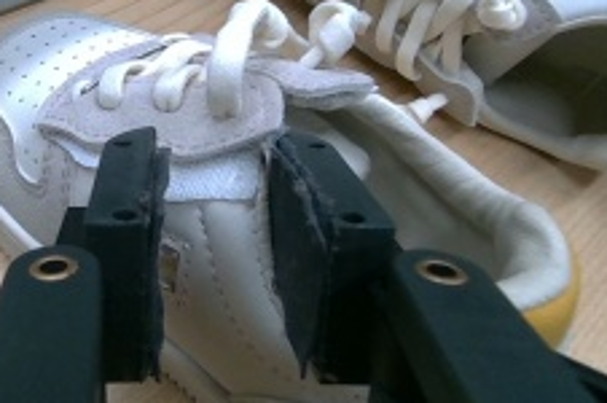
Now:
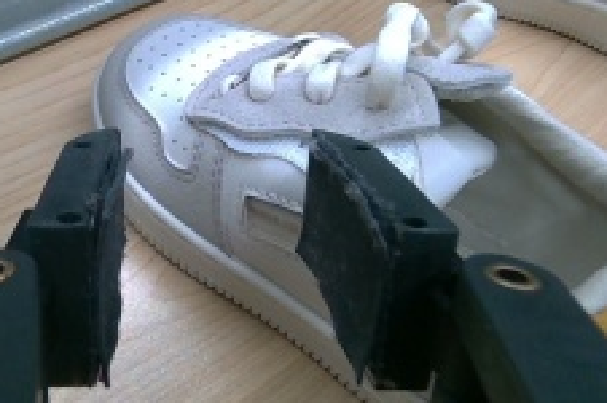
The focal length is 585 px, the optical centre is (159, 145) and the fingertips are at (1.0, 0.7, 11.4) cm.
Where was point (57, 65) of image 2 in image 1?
out of view
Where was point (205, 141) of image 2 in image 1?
[54, 152]
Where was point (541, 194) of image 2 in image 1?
[415, 209]
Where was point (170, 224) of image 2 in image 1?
[24, 241]
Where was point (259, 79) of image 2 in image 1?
[108, 84]
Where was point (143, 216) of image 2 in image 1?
[0, 232]
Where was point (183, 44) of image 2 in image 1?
[51, 44]
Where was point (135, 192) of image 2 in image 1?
out of view
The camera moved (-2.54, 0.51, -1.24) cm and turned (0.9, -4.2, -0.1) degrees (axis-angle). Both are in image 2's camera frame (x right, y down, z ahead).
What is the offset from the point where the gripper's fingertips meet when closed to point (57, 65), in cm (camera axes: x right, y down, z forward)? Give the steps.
Same point in image 1: out of view, so can't triangulate
Estimated depth ≈ 22.5 cm
Right of the camera = (x - centre x) * depth / focal length = (57 - 159) * 22.5 / 585 = -3.9 cm
Down from the camera = (y - centre y) * depth / focal length = (65 - 145) * 22.5 / 585 = -3.1 cm
From the fingertips = (right, down, depth) - fingertips = (-3.9, -3.1, 22.5) - (1.0, 0.7, 11.4) = (-4.9, -3.8, 11.1) cm
If I closed now, would that point be between the fingertips? no
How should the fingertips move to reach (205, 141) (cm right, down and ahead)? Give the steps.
Same point in image 1: (54, 152)
Lens distortion: small
With the camera's turn undone = (54, 152) rotated by (-0.9, 4.2, 0.1) degrees = (98, 161)
Disparity in x = 98 - 205 = -107 px
Pixels from centre = 98 - 159 = -61 px
Depth = (focal length * move right - pixels from centre * move ahead) / disparity = (585 * (-2.54) - (-61) * (-1.24)) / (-107) = (-1485.9 - 75.64) / (-107) = -1561.54 / (-107) = 14.6 cm
Right of the camera = (x - centre x) * depth / focal length = (205 - 159) * 14.6 / 585 = 1.1 cm
Down from the camera = (y - centre y) * depth / focal length = (141 - 145) * 14.6 / 585 = -0.1 cm
From the fingertips = (right, down, depth) - fingertips = (1.1, -0.1, 14.6) - (1.0, 0.7, 11.4) = (0.1, -0.8, 3.2) cm
If I closed now, would that point be between the fingertips? no
